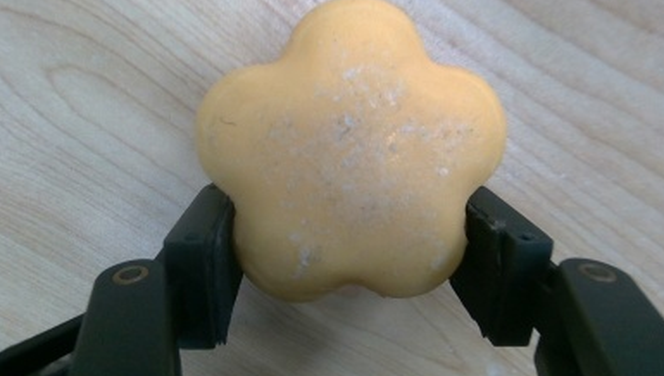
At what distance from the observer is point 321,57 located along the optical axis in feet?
0.216

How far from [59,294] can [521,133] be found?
0.144 metres

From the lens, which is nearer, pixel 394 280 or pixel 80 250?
pixel 394 280

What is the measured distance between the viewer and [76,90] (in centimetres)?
9.5

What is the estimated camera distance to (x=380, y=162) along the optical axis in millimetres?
69

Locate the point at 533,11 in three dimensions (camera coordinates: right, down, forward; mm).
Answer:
(54, -48, 103)

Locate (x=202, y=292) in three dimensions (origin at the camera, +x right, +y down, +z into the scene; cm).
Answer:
(-2.3, 1.9, 6.6)

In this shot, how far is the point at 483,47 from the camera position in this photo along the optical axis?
10.3cm

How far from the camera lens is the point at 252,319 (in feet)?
0.379

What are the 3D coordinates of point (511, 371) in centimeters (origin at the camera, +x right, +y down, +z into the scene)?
(6.3, 6.4, 13.1)

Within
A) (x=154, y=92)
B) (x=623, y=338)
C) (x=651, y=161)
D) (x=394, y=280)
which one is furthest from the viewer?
(x=651, y=161)

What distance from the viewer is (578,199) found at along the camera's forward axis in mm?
118

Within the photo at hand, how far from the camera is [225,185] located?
72mm

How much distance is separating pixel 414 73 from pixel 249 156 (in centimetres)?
3.4

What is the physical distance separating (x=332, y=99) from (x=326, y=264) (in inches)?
1.23

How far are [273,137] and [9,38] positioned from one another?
7.8cm

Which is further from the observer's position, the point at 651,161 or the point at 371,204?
the point at 651,161

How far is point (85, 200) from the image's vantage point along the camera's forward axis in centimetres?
10.1

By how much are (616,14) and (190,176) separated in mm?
125

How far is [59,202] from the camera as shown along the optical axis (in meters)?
0.101

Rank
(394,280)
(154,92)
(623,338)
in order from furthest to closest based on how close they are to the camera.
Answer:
1. (154,92)
2. (394,280)
3. (623,338)

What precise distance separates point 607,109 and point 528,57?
30 mm

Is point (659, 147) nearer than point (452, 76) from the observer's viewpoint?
No
